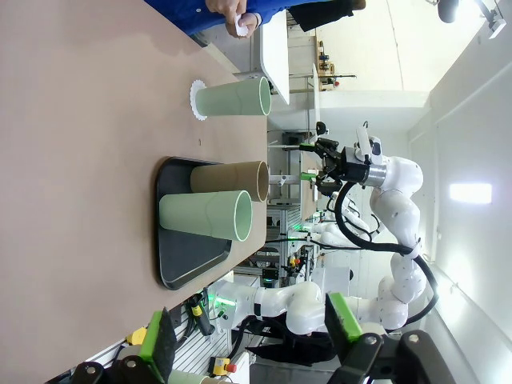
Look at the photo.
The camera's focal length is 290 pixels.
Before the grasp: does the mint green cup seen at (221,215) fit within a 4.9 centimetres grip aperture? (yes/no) No.
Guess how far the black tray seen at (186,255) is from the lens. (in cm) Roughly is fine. About 61 centimetres from the camera.
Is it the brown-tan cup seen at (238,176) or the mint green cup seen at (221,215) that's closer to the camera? The mint green cup is closer.
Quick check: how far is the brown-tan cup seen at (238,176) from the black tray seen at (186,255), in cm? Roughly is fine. Roughly 21 centimetres.
